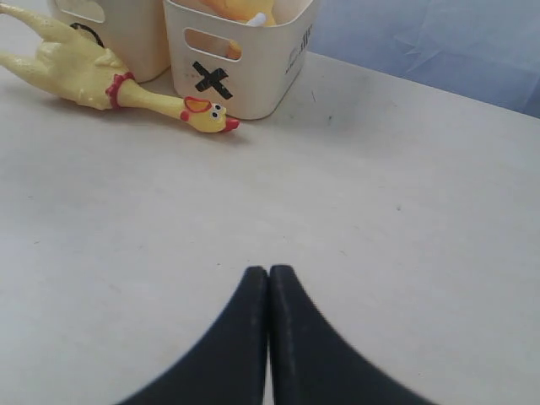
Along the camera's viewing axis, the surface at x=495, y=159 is 58.2cm out.
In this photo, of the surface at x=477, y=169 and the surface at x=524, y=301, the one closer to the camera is the surface at x=524, y=301.
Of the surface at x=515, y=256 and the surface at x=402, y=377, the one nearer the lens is the surface at x=402, y=377.
